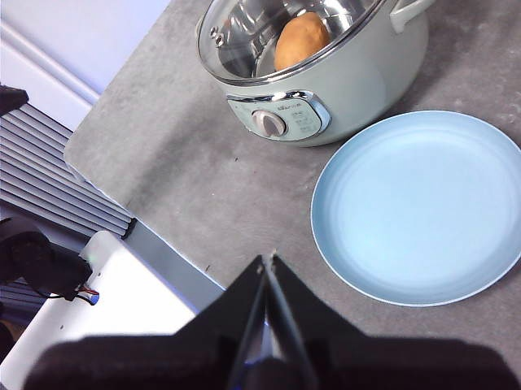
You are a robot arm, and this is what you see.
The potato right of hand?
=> Yep.
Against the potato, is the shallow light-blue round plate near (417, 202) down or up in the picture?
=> down
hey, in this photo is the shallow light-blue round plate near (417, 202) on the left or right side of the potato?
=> right
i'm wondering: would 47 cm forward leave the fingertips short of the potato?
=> Nope.
